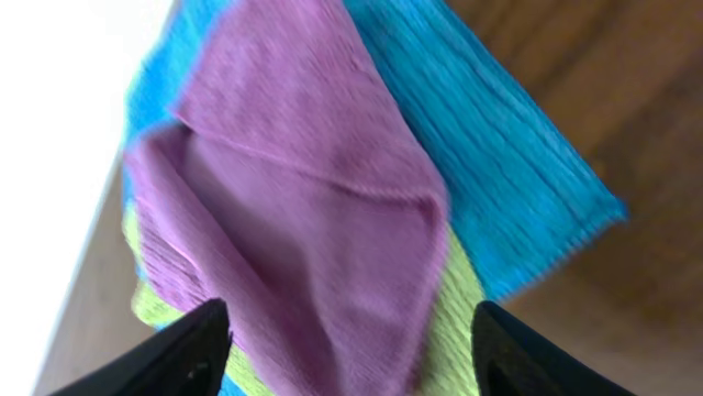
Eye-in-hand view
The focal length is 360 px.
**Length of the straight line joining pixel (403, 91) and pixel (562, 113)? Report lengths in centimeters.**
5.9

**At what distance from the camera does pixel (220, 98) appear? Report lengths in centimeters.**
18.3

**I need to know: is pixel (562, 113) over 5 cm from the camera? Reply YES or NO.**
YES

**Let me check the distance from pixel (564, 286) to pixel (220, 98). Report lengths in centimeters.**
17.1

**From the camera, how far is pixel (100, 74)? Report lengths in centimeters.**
33.8

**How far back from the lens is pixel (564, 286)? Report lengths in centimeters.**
11.0

